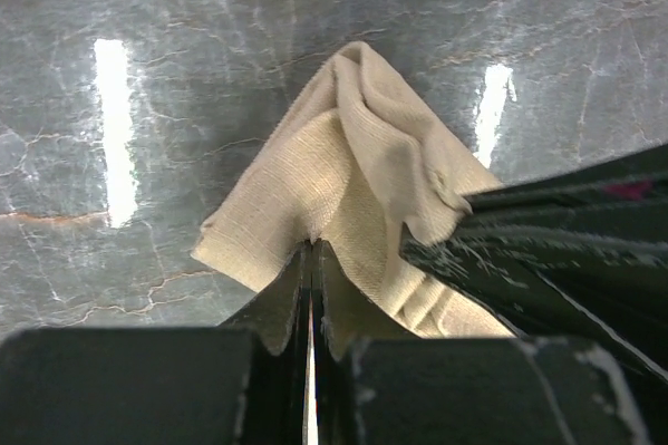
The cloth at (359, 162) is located 3.6 centimeters from the end effector's fingertips.
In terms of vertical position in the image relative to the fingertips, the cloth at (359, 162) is further up.
